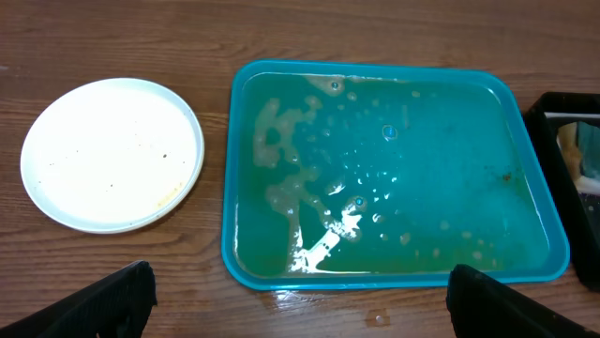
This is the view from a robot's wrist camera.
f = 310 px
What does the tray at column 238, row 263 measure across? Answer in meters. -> Something like 0.41 meters.
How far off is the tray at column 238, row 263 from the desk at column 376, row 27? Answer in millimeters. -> Roughly 424 millimeters in a straight line.
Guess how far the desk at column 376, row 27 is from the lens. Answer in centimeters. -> It's 50 centimeters away.
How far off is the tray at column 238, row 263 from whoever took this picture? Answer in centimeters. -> Somewhere near 33 centimeters.
